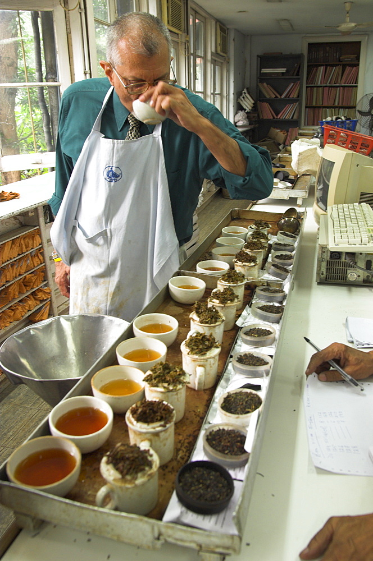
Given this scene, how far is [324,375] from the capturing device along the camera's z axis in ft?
4.13

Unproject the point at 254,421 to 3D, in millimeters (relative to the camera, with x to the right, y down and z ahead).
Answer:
(149, 311, 956)

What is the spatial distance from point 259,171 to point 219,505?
3.85ft

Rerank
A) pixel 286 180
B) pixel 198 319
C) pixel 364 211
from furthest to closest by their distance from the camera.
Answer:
pixel 286 180 > pixel 364 211 > pixel 198 319

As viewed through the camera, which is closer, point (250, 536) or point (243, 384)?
point (250, 536)

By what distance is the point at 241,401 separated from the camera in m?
1.03

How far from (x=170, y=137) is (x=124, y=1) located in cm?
345

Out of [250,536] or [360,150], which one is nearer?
[250,536]

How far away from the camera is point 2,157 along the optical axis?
125 inches

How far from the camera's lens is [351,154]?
2.18 m

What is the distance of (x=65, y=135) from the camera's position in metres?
1.80

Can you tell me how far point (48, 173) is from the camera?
384 centimetres

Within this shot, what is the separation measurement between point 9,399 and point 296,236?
1.97 metres

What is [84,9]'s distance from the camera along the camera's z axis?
3.32 m

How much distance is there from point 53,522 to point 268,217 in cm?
217

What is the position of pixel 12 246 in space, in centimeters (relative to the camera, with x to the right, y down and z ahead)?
(-115, -22, 287)

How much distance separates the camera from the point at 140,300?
1.84 meters

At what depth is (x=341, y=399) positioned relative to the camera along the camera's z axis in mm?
1191

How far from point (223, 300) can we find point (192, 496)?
0.75m

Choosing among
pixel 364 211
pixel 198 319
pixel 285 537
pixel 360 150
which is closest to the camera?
pixel 285 537

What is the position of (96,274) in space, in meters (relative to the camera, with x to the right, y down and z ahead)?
(-0.37, -0.02, 1.79)

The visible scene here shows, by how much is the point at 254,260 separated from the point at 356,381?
727 mm

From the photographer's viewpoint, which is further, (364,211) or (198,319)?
(364,211)
